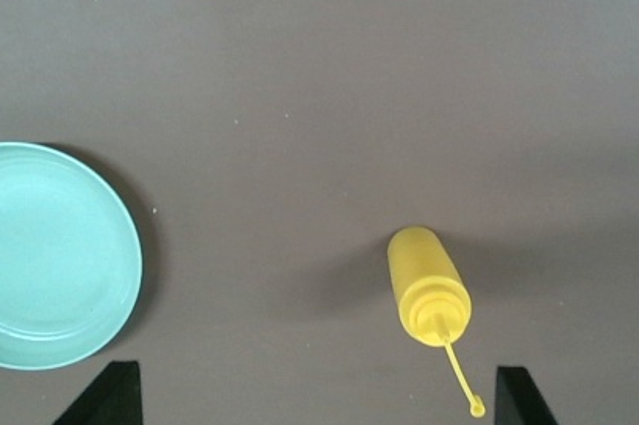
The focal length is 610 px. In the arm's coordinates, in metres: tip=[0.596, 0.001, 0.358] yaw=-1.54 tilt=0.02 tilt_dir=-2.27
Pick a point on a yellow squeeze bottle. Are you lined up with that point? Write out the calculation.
Yellow squeeze bottle: pixel (430, 292)
Where the gripper would land: (340, 174)
Offset right in the picture ≈ 0.059 m
Offset up in the picture ≈ -0.059 m
Picture right, in the arm's axes = (cos(yaw), sin(yaw)) = (cos(-1.54), sin(-1.54)) = (0.031, -1.000)
Picture up, in the arm's axes = (-sin(yaw), cos(yaw)) = (1.000, 0.031)
Move = offset right × picture right + offset up × picture up = 0.059 × (0.031, -1.000) + (-0.059) × (1.000, 0.031) = (-0.057, -0.061) m
Target = tip + move = (0.596, 0.001) + (-0.057, -0.061) = (0.539, -0.060) m
Length of the move = √((-0.057)² + (-0.061)²) = 0.083 m
Lined up (within 0.02 m)? 0.083 ≥ 0.02, so no
